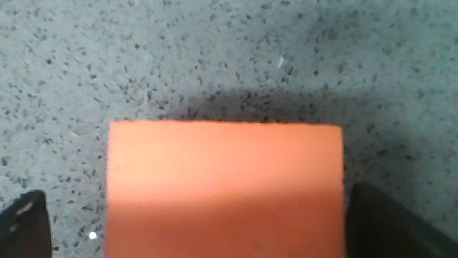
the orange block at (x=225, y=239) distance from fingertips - 0.3in
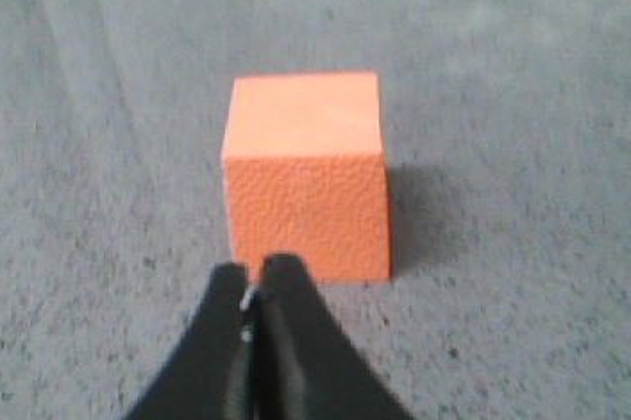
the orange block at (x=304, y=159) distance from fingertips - 7.6in
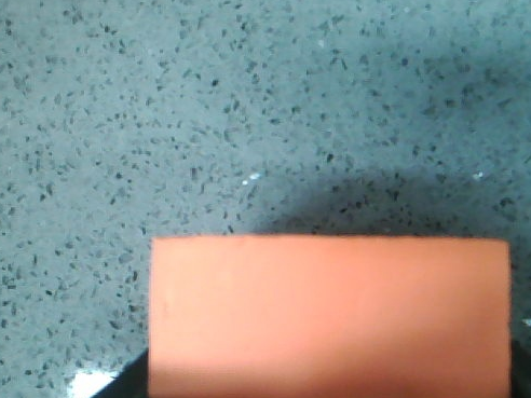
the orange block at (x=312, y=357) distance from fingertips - 1.5in
